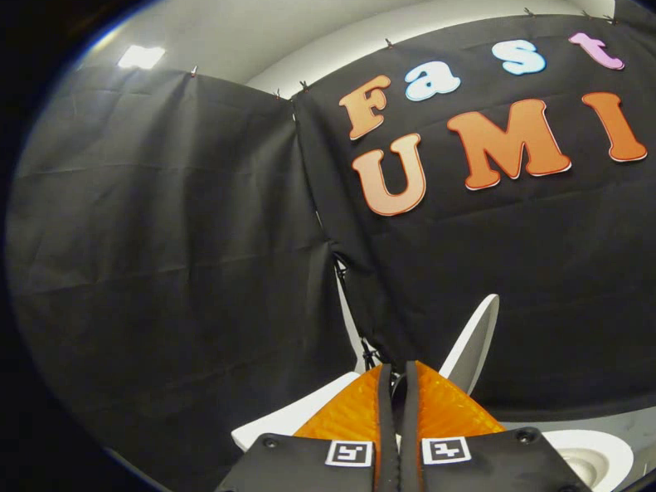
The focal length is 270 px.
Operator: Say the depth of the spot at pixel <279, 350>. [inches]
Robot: 40.4 inches
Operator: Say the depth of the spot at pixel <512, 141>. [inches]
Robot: 28.2 inches
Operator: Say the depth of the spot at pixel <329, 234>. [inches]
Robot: 55.7 inches
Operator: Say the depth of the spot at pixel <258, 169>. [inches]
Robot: 47.9 inches
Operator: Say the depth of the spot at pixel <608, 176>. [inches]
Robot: 19.4 inches
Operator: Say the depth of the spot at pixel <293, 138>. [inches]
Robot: 56.7 inches
